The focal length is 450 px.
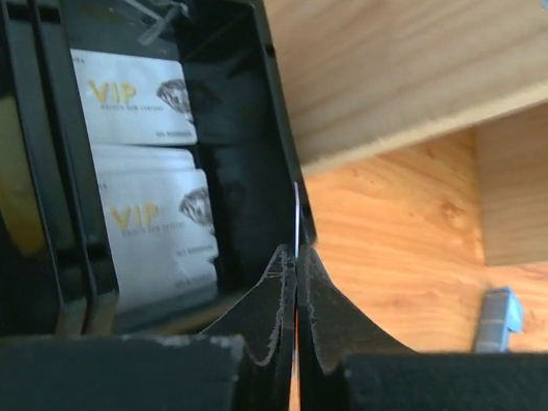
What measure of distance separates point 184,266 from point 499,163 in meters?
0.466

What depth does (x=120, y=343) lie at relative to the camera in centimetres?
3.4

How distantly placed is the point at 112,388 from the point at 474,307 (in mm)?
544

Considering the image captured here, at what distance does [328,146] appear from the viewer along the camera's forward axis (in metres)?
0.250

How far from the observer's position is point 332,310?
91mm

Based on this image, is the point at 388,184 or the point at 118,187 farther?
the point at 388,184

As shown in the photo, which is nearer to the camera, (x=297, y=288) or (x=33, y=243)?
(x=297, y=288)

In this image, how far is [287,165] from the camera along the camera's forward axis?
23.8 cm

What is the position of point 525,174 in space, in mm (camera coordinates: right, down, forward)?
(312, -39, 534)

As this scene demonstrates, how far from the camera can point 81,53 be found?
0.820ft

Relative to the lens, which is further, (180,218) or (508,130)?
(508,130)

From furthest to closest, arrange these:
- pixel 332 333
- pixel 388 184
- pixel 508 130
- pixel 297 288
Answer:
pixel 508 130
pixel 388 184
pixel 297 288
pixel 332 333

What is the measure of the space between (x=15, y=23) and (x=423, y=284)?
399 mm

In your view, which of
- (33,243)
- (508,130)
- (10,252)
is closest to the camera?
(33,243)

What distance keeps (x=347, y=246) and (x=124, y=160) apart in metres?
0.201

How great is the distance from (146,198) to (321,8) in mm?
159

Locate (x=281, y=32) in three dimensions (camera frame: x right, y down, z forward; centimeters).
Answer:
(0.5, -11.9, 30.7)

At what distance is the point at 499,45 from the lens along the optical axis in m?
0.184

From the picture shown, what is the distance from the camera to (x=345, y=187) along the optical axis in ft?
1.282

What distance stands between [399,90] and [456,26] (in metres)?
0.039

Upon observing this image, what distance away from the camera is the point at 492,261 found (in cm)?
54.4

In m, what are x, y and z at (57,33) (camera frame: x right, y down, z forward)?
(-0.080, -0.064, 0.169)

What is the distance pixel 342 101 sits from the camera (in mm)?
248
